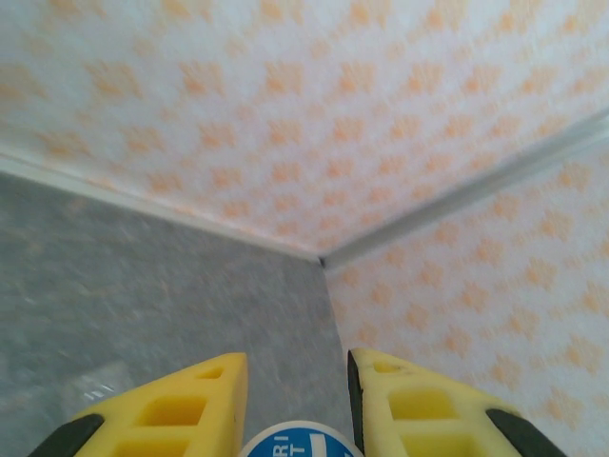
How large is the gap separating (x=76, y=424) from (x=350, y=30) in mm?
439

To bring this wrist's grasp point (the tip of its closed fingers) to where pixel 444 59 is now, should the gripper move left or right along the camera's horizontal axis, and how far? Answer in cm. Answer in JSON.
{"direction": "right", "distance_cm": 18.3}

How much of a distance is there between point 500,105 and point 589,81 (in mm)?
133

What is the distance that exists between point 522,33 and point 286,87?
300 millimetres

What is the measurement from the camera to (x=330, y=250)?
932 millimetres

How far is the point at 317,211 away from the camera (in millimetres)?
753

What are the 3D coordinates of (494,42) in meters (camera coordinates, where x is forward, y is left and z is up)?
(0.462, -0.243, 0.233)

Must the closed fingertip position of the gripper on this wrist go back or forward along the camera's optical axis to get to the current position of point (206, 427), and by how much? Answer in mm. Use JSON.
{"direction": "back", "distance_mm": 34}

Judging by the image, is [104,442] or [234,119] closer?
[104,442]

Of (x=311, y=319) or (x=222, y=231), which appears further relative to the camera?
(x=311, y=319)

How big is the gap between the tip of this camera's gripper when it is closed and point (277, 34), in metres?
0.39

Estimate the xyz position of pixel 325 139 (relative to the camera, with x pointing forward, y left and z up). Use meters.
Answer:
(0.564, -0.039, 0.135)

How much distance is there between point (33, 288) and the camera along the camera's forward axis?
15.82 inches

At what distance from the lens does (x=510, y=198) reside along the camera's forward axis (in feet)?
2.38

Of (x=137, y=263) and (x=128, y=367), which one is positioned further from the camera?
(x=137, y=263)

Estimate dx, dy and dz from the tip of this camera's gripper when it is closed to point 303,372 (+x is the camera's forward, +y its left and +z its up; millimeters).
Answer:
(584, -5, -225)

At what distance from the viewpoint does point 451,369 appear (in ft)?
2.37

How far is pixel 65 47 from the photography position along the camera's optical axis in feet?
1.18

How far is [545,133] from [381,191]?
1.006ft

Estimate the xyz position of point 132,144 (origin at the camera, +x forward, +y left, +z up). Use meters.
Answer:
(0.490, 0.220, 0.112)

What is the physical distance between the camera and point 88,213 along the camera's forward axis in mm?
491

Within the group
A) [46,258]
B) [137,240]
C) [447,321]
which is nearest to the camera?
[46,258]

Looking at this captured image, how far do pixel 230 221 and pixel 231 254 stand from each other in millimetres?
73

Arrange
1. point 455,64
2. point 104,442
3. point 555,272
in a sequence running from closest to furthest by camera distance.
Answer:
1. point 104,442
2. point 455,64
3. point 555,272

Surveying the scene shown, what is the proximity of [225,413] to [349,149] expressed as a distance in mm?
562

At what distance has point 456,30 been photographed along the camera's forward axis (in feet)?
1.43

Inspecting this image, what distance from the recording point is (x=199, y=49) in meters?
0.39
